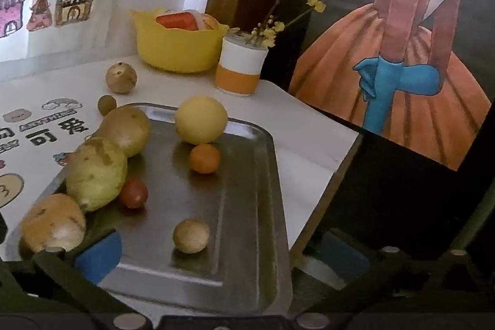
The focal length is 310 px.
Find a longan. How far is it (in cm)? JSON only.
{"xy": [190, 236], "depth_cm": 21.9}
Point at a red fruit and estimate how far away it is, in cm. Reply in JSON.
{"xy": [133, 193], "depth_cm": 25.2}
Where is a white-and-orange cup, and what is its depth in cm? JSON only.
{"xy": [240, 69], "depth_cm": 52.8}
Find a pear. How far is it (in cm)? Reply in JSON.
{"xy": [96, 178], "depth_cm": 22.8}
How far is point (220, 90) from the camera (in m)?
0.56
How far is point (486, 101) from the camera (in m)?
0.64
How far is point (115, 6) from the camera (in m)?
0.54
